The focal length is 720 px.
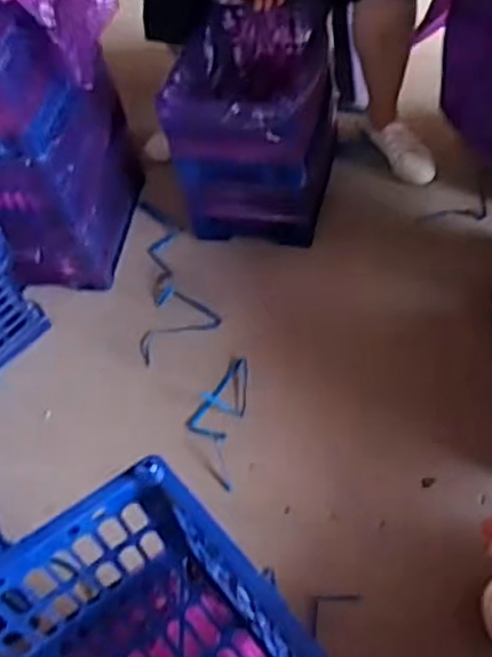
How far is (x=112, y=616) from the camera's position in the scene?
67.0 centimetres

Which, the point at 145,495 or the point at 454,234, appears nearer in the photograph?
the point at 145,495

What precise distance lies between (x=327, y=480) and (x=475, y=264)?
50.9 centimetres

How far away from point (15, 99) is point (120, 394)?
471mm

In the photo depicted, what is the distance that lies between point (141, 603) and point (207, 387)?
558 millimetres

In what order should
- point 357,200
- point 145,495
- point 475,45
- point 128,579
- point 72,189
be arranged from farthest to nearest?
point 357,200 > point 72,189 > point 475,45 > point 128,579 > point 145,495

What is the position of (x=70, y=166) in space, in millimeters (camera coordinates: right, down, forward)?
(-273, -258, 1235)

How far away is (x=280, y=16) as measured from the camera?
135.4 cm

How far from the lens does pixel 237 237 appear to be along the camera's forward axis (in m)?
1.392

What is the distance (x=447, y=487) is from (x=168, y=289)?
626 mm

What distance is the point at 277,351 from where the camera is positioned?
1.229m

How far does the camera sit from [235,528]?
105.0cm

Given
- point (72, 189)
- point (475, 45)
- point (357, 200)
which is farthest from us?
point (357, 200)

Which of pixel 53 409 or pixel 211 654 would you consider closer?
pixel 211 654

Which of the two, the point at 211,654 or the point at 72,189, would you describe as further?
the point at 72,189

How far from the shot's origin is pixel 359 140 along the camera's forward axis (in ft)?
5.190

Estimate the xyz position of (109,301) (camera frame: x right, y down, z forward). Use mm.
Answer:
(-237, -46, 1355)

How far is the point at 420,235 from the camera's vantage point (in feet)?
4.504

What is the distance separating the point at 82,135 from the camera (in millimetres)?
1270

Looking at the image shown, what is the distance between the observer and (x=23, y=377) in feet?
4.194

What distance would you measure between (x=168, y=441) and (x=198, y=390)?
9.9 centimetres

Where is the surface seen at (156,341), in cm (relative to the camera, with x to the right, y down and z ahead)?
(-14.9, 2.5, 129.2)

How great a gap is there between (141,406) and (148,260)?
0.325 meters
